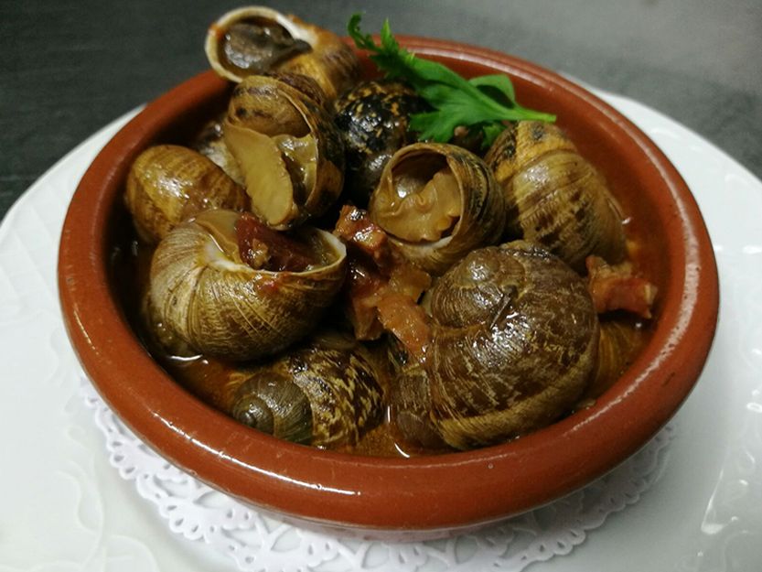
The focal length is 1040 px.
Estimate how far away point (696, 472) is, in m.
0.230
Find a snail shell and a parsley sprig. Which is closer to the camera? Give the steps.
Snail shell: at (508, 343), depth: about 19.5 cm
Parsley sprig: at (445, 91), depth: about 24.6 cm
Comparison: 19.5 < 24.6
Closer to the camera: snail shell
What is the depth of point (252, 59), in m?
0.257
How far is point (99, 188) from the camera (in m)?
0.242
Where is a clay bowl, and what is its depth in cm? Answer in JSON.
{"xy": [424, 477], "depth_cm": 19.2}
